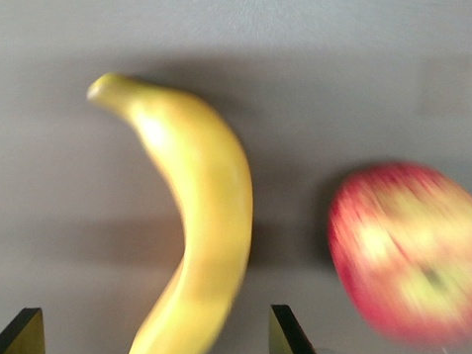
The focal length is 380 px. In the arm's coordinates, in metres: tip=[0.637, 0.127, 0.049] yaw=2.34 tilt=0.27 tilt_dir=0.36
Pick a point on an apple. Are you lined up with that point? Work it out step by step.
Apple: pixel (417, 255)
Spot straight below the gripper: (176, 242)
Offset right in the picture: about 0.102 m
Offset up in the picture: about 0.031 m (measured parallel to the ground, though from here the point appears below the landing spot)
Picture right, in the arm's axes = (cos(yaw), sin(yaw)) = (cos(2.34), sin(2.34)) = (-0.696, 0.718)
Picture up, in the arm's axes = (-sin(yaw), cos(yaw)) = (-0.718, -0.696)
Move = offset right * picture right + offset up * picture up = 0.102 * (-0.696, 0.718) + 0.031 * (-0.718, -0.696) = (-0.093, 0.052) m
Goal = tip + move = (0.637, 0.127) + (-0.093, 0.052) = (0.544, 0.179) m
Length of the move = sqrt((-0.093)^2 + 0.052^2) = 0.107 m
Lined up (within 0.02 m)? 0.107 >= 0.02, so no
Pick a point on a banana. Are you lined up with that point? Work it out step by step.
Banana: pixel (200, 195)
Spot straight below the gripper: (176, 242)
Offset right in the picture: about 0.016 m
Offset up in the picture: about 0.043 m
Picture right, in the arm's axes = (cos(yaw), sin(yaw)) = (cos(2.34), sin(2.34)) = (-0.696, 0.718)
Picture up, in the arm's axes = (-sin(yaw), cos(yaw)) = (-0.718, -0.696)
Move = offset right * picture right + offset up * picture up = 0.016 * (-0.696, 0.718) + 0.043 * (-0.718, -0.696) = (-0.042, -0.018) m
Goal = tip + move = (0.637, 0.127) + (-0.042, -0.018) = (0.595, 0.109) m
Length of the move = sqrt((-0.042)^2 + (-0.018)^2) = 0.046 m
Lined up (within 0.02 m)? 0.046 >= 0.02, so no
